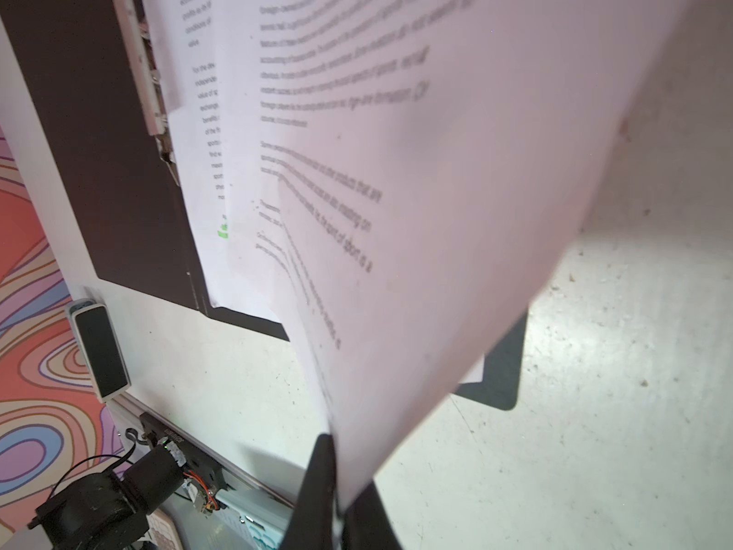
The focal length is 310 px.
Which is nearer to us in this shot, the surface at (520,487) or the surface at (192,217)? Return JSON.
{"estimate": "surface at (520,487)"}
how far apart the surface at (509,433) and the surface at (685,271)
Report lengths in centimeters. Return JSON.
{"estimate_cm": 10}
Depth reading at the surface at (248,17)? Report lengths in centimeters. Return JSON.
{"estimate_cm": 15}
What depth would a depth sensor at the camera report for the surface at (598,451)? Report lengths in centimeters. Return JSON.
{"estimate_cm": 14}
which is deeper the surface at (509,433) or the surface at (357,470)
Return JSON.
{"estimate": "surface at (509,433)"}
How far from the camera would you say the surface at (685,271) is? Report lengths in centimeters. Return JSON.
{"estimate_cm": 11}
